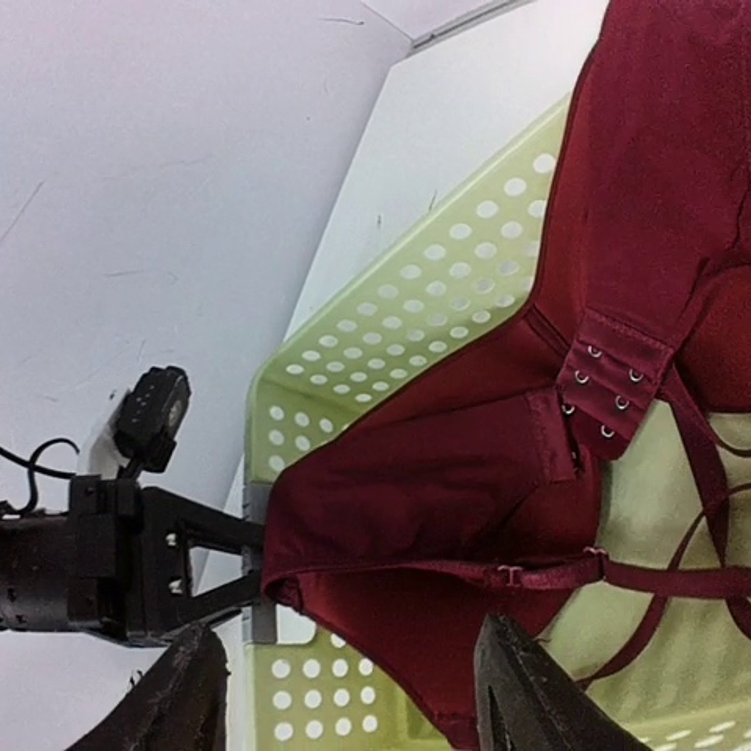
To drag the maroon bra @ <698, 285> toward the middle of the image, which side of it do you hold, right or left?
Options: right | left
left
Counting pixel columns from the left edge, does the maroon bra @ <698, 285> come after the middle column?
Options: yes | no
yes
